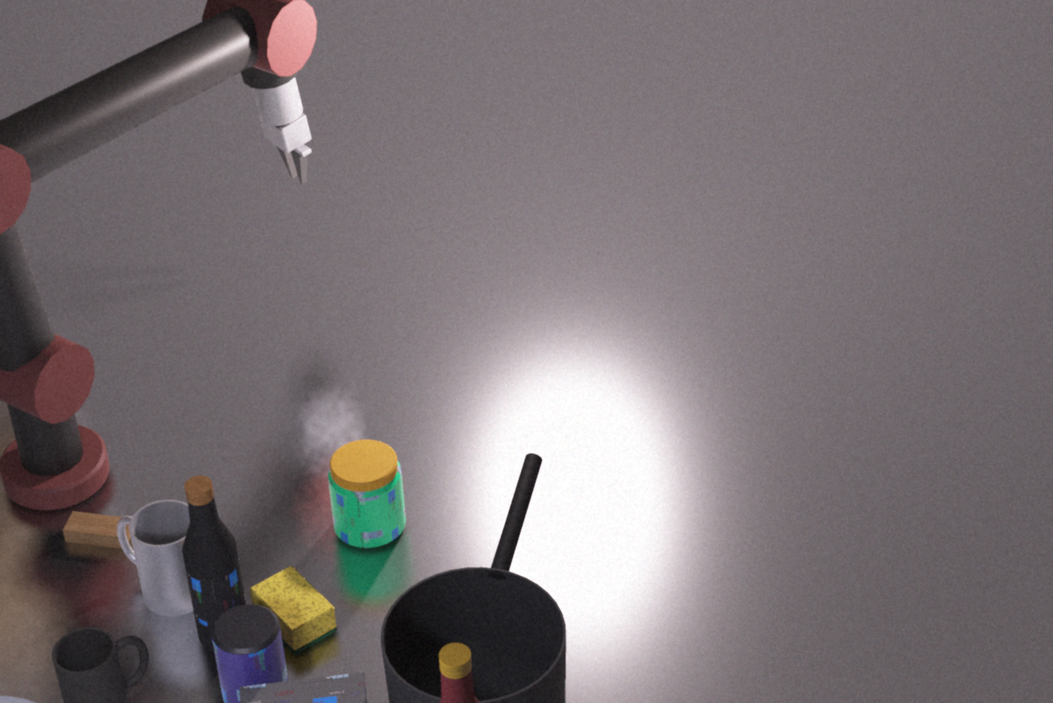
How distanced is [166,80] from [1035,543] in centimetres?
118.5

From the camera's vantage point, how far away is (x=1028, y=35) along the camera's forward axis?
3319 millimetres

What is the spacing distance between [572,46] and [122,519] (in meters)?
1.353

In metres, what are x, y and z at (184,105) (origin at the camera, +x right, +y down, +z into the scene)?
(-0.554, -0.398, 3.219)

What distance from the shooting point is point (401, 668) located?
2224mm

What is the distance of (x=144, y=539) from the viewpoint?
7.632 feet

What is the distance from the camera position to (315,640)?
7.482ft

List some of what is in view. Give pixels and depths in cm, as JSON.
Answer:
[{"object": "jar", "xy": [366, 493], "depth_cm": 234.7}, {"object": "pot", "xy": [483, 621], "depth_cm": 225.7}]

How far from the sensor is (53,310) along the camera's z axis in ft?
9.174

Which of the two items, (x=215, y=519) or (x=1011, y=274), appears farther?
(x=1011, y=274)

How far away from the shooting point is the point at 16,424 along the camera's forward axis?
7.974 ft

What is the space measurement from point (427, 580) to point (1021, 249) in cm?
111.9

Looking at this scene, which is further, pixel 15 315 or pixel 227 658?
pixel 15 315

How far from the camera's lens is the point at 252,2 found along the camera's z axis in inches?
100.30

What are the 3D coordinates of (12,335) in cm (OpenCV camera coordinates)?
(-60.1, -1.9, 232.2)

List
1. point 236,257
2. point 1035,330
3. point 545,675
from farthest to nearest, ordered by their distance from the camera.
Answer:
point 236,257, point 1035,330, point 545,675

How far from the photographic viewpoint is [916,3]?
134.46 inches

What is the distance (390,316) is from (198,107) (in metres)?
0.662
